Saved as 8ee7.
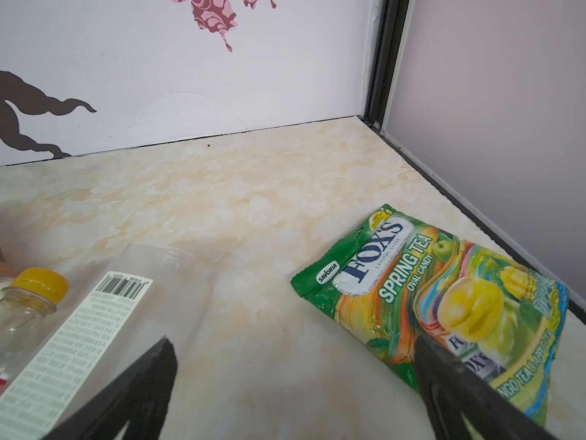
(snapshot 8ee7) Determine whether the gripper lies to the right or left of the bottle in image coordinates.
Right.

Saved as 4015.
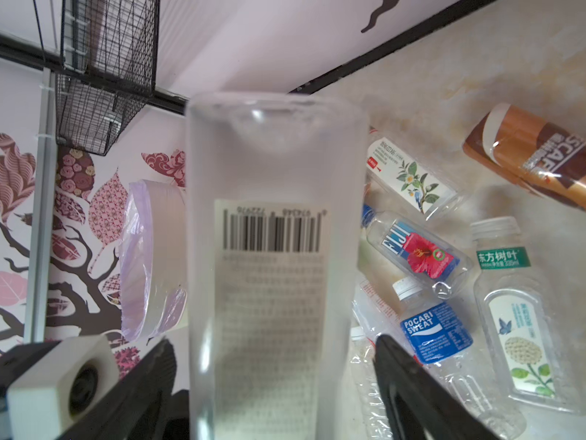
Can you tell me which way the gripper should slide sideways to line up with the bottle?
Right.

